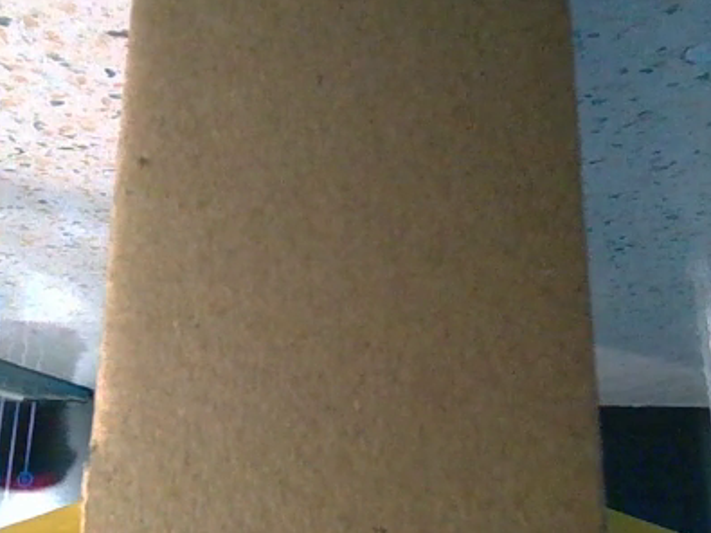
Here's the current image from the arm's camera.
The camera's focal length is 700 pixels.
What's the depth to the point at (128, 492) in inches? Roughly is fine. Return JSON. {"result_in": 2}
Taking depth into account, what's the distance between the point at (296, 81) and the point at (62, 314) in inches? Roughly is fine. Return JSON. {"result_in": 11}
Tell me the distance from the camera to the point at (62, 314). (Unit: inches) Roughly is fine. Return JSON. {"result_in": 12}
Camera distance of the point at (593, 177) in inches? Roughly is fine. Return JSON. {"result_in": 6}
